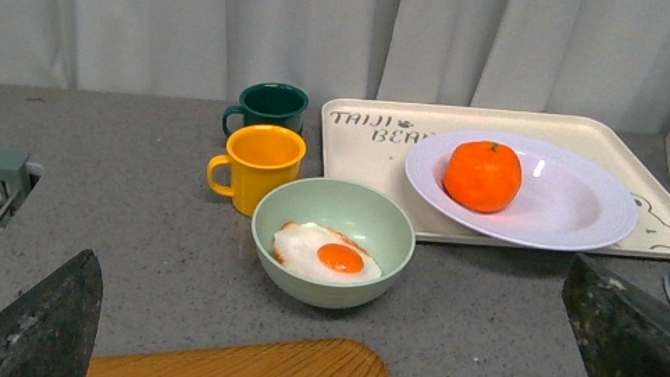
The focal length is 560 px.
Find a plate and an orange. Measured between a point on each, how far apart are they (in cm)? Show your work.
Plate: pixel (573, 206), depth ≈ 58.4 cm
Orange: pixel (483, 174), depth ≈ 53.6 cm
Offset in the image plane ≈ 11.9 cm
Depth offset = 58.4 − 53.6 = 4.8 cm
Total distance = √(offset in the image plane² + depth offset²) = √(11.9² + 4.8²) = 12.8 cm
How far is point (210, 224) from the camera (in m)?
0.537
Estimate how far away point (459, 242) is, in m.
0.528
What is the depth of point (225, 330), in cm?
42.7
